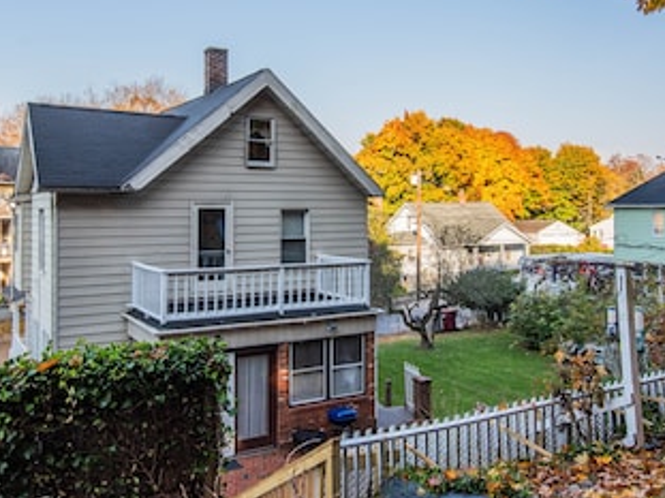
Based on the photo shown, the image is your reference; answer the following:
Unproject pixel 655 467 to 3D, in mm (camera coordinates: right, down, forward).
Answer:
(3493, 2315, 6843)

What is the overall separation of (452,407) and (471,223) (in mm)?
20996

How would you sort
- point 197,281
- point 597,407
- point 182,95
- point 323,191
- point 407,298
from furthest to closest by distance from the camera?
point 182,95
point 407,298
point 323,191
point 197,281
point 597,407

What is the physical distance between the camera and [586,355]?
8186 mm

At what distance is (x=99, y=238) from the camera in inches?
431

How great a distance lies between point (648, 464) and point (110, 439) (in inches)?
226

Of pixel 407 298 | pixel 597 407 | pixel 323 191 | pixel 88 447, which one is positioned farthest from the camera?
pixel 407 298

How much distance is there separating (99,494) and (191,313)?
5.51 meters

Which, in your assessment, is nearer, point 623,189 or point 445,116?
point 445,116

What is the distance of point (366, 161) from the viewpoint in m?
46.0

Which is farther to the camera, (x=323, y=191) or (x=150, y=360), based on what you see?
(x=323, y=191)

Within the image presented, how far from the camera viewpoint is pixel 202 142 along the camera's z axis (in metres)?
11.5

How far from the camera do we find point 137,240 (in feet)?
37.2

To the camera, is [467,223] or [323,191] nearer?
[323,191]

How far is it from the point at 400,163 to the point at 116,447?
1640 inches

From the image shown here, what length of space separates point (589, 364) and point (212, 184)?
7535 millimetres

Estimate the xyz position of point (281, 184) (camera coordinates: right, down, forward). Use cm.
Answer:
(-114, -145, 1260)

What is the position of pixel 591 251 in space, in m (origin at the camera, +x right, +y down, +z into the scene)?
(18.37, -0.12, 42.83)

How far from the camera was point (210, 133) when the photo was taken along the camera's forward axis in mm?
11461

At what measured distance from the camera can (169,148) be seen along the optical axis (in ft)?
35.8

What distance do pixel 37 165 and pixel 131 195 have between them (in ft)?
5.80

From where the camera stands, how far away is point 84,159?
11152 mm

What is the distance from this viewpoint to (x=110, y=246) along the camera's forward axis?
11.1 meters
